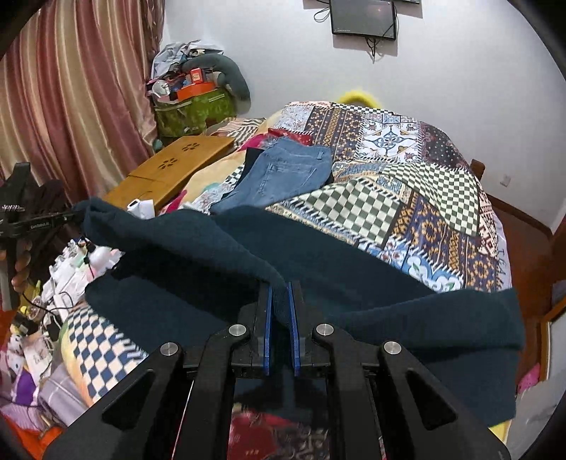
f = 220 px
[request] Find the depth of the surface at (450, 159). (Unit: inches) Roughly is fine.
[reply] Somewhere near 17in.
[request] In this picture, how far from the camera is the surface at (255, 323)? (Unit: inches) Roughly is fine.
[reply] Close to 3in.
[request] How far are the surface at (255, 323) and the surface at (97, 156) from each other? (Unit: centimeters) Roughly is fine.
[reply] roughly 177cm
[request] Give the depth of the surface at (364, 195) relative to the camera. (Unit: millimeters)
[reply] Depth: 364mm.
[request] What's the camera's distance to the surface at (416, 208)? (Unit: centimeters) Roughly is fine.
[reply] Maybe 34cm.
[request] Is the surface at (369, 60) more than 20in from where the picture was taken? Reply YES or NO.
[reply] YES
